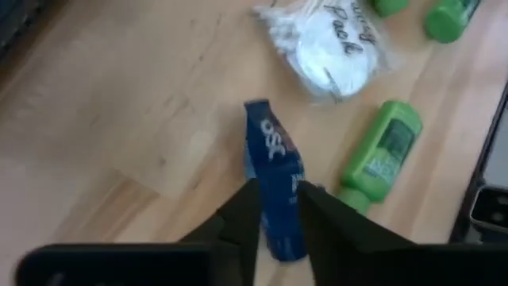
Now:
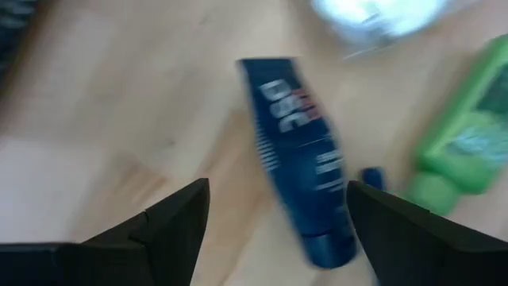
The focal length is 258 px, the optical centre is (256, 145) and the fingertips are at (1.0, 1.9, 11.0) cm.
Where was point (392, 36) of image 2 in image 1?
[342, 97]
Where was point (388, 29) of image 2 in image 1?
[340, 92]
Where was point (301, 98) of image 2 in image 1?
[280, 135]
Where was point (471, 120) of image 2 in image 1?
[374, 153]
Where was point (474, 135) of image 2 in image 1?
[376, 163]
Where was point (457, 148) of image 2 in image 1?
[367, 172]
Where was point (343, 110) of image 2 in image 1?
[300, 142]
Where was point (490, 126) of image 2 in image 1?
[384, 158]
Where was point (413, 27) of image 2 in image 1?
[353, 92]
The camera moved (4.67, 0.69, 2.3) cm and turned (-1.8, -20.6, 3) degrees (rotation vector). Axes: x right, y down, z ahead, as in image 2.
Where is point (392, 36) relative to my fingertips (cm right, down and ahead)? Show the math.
Same point in image 1: (342, 97)
Lens distortion: small
Corrected for the turn = (342, 97) rotated by (1.8, 20.6, -3) degrees = (463, 69)
Shift in x = 463 - 392 = 71 px
Pixels from centre = 463 - 256 = 207 px
Depth = (focal length * move right - pixels from centre * move ahead) / shift = (258 * 4.67 - 207 * 2.3) / 71 = (1204.86 - 476.1) / 71 = 728.76 / 71 = 10.3 cm
Right of the camera = (x - centre x) * depth / focal length = (392 - 256) * 10.3 / 258 = 5.4 cm
Down from the camera = (y - centre y) * depth / focal length = (36 - 145) * 10.3 / 258 = -4.4 cm
Offset = (right, down, depth) - fingertips = (5.4, -4.4, 10.3) - (1.0, 1.9, 11.0) = (4.4, -6.3, -0.7) cm
Is that point where the fingertips would close? no
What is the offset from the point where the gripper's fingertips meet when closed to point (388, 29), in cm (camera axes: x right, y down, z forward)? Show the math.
Same point in image 1: (340, 92)
Lens distortion: small
Corrected for the turn = (340, 92) rotated by (1.8, 20.6, -3) degrees = (459, 63)
Shift in x = 459 - 388 = 71 px
Pixels from centre = 459 - 256 = 203 px
Depth = (focal length * move right - pixels from centre * move ahead) / shift = (258 * 4.67 - 203 * 2.3) / 71 = (1204.86 - 466.9) / 71 = 737.96 / 71 = 10.4 cm
Right of the camera = (x - centre x) * depth / focal length = (388 - 256) * 10.4 / 258 = 5.3 cm
Down from the camera = (y - centre y) * depth / focal length = (29 - 145) * 10.4 / 258 = -4.7 cm
Offset = (right, down, depth) - fingertips = (5.3, -4.7, 10.4) - (1.0, 1.9, 11.0) = (4.3, -6.6, -0.6) cm
Is that point where the fingertips would close? no
